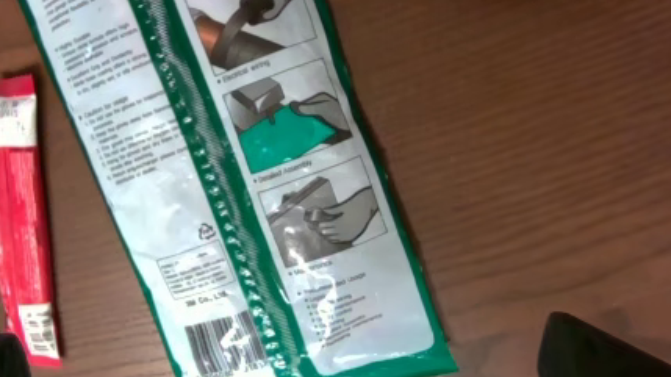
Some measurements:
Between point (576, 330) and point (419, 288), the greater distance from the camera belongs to point (419, 288).
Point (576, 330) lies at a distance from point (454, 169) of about 166 millimetres.
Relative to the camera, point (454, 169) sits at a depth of 253 millimetres.
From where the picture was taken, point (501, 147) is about 252 millimetres away.
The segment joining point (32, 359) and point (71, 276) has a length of 51 millimetres.
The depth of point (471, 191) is 255 millimetres.
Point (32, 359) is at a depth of 255 millimetres.
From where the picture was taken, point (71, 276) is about 255 millimetres away.
